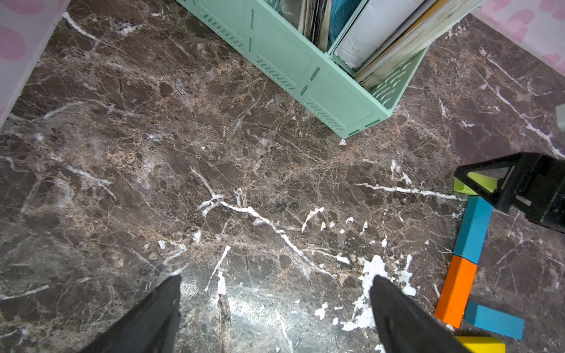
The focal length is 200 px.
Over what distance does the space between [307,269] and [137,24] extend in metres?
0.359

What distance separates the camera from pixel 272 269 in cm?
25.3

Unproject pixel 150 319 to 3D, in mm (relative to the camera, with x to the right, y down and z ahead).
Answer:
(-45, 48, 72)

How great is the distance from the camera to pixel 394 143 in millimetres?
294

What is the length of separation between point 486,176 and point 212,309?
0.377 metres

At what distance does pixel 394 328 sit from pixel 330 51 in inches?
7.75

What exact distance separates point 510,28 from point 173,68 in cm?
56.4

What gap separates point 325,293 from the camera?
0.263 metres

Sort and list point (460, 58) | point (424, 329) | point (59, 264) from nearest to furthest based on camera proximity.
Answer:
point (424, 329) < point (59, 264) < point (460, 58)

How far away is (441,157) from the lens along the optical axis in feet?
1.006

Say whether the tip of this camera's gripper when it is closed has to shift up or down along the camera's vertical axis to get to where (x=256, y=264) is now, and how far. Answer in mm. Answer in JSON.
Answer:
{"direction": "down", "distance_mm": 53}

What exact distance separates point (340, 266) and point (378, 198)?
0.105 m

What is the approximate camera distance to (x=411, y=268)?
0.943 feet

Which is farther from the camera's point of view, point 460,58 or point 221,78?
point 460,58

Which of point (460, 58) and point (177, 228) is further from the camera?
point (460, 58)

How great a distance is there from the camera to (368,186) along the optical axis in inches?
11.11

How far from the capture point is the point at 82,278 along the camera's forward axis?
217mm

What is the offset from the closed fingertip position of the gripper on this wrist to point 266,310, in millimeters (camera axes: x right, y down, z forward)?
(-12, 108, 153)

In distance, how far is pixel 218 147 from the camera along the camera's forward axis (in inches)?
9.84

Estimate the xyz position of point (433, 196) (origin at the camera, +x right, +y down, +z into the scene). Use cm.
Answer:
(23.9, 2.8, 30.0)

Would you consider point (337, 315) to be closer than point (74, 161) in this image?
No

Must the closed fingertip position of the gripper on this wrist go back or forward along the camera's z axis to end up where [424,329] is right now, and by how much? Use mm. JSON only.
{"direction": "back", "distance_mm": 31}

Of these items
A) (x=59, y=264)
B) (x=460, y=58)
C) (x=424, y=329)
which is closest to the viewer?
(x=424, y=329)

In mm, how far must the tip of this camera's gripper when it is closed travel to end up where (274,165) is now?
178

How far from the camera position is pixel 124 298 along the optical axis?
0.731 feet

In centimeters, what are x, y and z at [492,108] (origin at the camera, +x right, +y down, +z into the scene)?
(36.2, -10.6, 32.9)

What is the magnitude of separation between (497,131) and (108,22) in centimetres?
58.5
